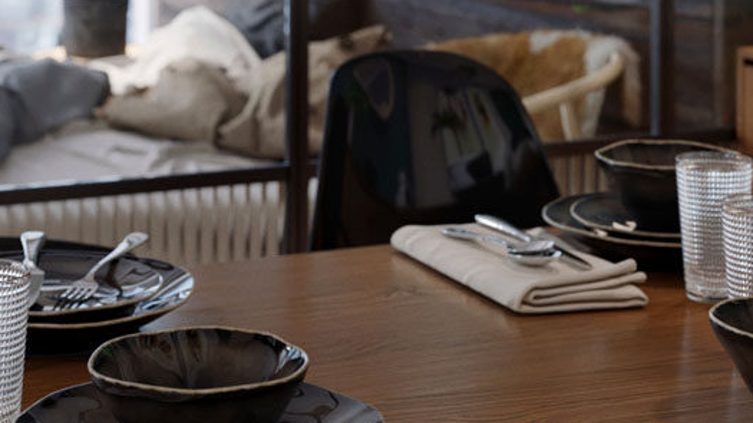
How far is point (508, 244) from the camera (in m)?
2.046
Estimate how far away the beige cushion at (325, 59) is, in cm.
337.1
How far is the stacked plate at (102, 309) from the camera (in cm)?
185.4
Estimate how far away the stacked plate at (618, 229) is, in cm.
215.7
